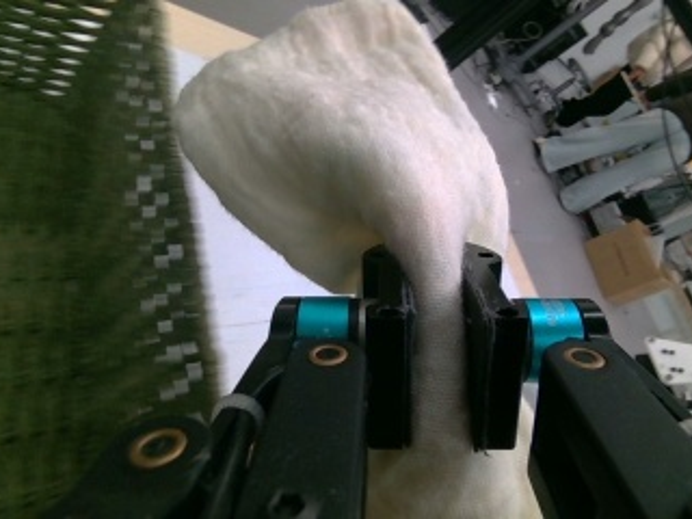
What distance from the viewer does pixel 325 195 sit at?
9.9cm

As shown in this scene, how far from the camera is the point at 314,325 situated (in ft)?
0.268

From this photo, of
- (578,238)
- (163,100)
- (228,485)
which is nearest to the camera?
(228,485)

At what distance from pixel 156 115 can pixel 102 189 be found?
6.2 cm

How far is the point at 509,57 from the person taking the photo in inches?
134.66

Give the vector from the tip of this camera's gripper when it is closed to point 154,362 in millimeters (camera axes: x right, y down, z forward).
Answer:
(-91, 32, 72)

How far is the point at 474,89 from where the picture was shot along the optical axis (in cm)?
289.7

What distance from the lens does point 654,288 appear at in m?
2.778

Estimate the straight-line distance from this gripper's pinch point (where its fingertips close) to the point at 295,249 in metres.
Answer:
0.032

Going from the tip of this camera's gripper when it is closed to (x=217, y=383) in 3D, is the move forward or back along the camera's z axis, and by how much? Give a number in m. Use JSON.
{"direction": "forward", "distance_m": 0.044}

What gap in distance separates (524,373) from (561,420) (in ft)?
0.049

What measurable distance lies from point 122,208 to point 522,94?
3.902 meters

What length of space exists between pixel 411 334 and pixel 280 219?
46 mm

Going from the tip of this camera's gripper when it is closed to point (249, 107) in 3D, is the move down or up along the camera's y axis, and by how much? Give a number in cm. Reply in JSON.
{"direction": "up", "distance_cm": 4.0}

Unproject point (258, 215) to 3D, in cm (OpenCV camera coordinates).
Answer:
(-2.0, -1.0, 11.2)

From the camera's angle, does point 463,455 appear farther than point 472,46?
No

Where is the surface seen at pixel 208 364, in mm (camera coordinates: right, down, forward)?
(-45, 35, 158)

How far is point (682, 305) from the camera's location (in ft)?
14.068

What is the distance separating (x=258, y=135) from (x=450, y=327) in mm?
57

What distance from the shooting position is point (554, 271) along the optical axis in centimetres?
254.7

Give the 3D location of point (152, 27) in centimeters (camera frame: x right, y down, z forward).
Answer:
(-8.4, -10.1, 21.0)

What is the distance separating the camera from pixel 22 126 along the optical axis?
26.8cm

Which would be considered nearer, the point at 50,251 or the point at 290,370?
the point at 290,370

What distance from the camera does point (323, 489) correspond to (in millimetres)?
48

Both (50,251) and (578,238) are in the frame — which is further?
(578,238)

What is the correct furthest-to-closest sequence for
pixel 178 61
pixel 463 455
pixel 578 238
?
pixel 578 238
pixel 178 61
pixel 463 455

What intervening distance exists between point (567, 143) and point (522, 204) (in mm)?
672
